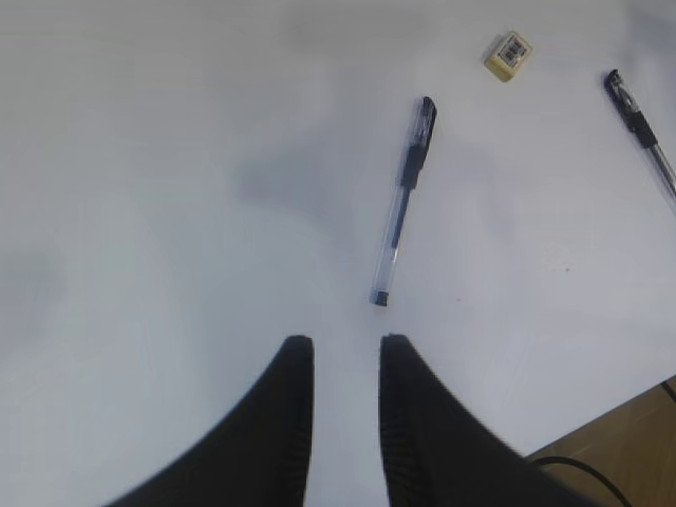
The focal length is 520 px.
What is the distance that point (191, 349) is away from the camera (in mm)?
298

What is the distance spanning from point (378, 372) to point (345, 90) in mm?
187

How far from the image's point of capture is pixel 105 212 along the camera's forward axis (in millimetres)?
296

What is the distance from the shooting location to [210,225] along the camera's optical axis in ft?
1.024

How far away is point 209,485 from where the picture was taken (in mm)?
65

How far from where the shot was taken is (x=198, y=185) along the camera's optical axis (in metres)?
0.314

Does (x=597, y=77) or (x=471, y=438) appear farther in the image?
(x=597, y=77)

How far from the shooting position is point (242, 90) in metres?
0.332

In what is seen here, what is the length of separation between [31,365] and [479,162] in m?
0.305

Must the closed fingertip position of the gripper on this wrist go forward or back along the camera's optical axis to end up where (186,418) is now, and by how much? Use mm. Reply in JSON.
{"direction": "forward", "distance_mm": 171}

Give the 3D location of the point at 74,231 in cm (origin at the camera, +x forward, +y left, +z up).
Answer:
(29.0, 14.6, 0.3)

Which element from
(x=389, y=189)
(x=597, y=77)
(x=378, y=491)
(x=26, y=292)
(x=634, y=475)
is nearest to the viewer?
(x=26, y=292)

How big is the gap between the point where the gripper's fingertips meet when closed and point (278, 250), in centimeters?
20.6

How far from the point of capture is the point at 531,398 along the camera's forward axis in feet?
1.163

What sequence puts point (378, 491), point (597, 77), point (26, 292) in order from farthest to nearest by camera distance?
point (597, 77)
point (378, 491)
point (26, 292)

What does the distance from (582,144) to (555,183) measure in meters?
0.043

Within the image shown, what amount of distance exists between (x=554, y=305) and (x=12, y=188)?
0.350 m

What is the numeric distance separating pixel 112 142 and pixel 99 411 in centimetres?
15.0

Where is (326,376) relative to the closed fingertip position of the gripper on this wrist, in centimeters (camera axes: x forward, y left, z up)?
(19.7, 0.9, -5.4)

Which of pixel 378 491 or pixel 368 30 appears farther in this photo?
pixel 368 30

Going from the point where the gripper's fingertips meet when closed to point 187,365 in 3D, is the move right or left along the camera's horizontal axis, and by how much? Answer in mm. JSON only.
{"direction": "left", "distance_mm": 88}

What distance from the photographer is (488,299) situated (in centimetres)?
35.7

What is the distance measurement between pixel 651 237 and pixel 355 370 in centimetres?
26.0

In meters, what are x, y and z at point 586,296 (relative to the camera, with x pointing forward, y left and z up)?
(0.381, -0.181, -0.044)

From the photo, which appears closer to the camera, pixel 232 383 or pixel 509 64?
pixel 232 383

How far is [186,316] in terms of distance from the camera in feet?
0.984

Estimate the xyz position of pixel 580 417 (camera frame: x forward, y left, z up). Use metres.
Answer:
(0.363, -0.168, -0.126)
